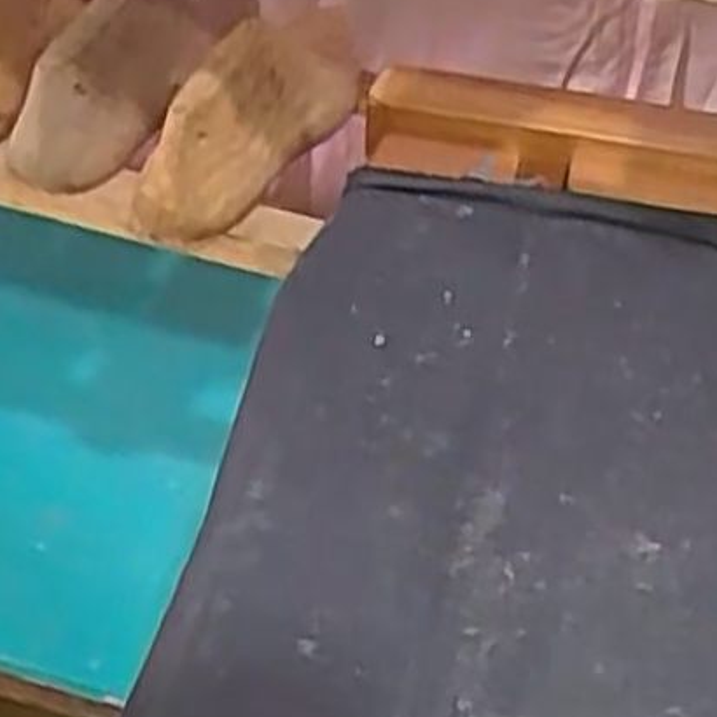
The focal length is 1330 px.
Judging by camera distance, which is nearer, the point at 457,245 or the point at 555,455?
the point at 555,455

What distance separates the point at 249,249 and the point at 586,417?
0.711 ft

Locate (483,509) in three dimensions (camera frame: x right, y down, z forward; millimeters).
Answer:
(51, 62, 546)

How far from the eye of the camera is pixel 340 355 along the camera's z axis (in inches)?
23.90

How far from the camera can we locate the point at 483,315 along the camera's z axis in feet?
2.082

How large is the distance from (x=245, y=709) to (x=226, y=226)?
0.306 m

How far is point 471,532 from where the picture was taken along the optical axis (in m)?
0.539

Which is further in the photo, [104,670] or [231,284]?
[231,284]

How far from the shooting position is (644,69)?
1169mm

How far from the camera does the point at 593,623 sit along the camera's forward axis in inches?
20.02

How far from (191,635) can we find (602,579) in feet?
0.522

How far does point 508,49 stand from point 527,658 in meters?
0.773

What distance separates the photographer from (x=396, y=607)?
50.9cm

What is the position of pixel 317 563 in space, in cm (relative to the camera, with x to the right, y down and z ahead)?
(-1.6, 7.9, 51.9)

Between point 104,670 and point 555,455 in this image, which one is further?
point 104,670

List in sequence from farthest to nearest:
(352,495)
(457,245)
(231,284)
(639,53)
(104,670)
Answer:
(639,53) → (231,284) → (104,670) → (457,245) → (352,495)

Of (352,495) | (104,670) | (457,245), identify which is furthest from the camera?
(104,670)

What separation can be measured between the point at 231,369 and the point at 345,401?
0.379 meters

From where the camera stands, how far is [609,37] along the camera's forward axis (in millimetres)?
1144

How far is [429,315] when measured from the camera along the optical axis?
631 mm

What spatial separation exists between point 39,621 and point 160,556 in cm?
8.3

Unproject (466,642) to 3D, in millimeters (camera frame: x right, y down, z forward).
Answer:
(40, 105, 500)

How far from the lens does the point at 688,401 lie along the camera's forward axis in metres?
0.600
